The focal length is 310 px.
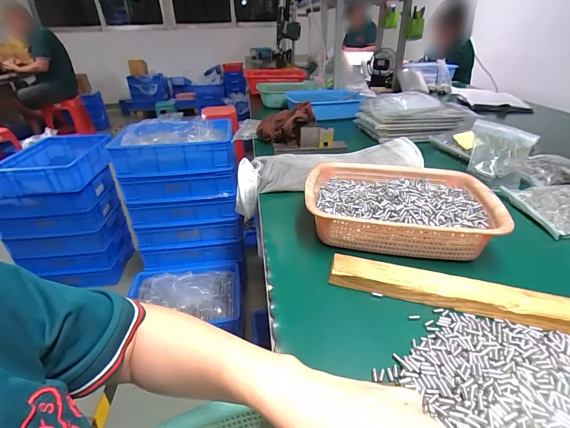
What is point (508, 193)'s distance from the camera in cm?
60.6

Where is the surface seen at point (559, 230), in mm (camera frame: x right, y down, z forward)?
(438, 26, 502)

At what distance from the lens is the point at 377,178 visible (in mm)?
591

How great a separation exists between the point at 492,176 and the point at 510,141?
0.241 feet

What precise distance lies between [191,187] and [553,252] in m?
0.95

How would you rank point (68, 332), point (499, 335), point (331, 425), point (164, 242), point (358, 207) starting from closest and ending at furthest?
point (331, 425), point (68, 332), point (499, 335), point (358, 207), point (164, 242)

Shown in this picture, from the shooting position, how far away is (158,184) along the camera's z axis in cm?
103.5

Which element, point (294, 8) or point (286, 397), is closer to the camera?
point (286, 397)

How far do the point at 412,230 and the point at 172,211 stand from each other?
0.88 metres

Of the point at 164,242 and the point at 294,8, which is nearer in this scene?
the point at 164,242

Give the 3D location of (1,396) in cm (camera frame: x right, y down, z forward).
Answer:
(-15.5, 10.0, 17.2)

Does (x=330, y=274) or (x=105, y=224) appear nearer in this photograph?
(x=330, y=274)

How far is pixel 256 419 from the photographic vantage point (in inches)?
14.13

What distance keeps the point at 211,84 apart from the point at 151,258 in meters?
1.97

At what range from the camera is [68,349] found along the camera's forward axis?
24.3 cm

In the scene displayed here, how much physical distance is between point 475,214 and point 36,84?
284.5cm

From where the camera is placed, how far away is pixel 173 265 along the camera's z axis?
3.865ft

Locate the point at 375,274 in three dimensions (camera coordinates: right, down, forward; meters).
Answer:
(0.115, 0.077, 0.400)

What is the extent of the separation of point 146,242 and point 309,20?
72.22 inches

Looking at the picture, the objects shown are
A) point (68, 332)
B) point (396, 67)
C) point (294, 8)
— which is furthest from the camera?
point (294, 8)

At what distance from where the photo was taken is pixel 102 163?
4.007ft

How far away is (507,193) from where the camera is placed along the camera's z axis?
0.61 metres

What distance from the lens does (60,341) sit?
23.2 cm
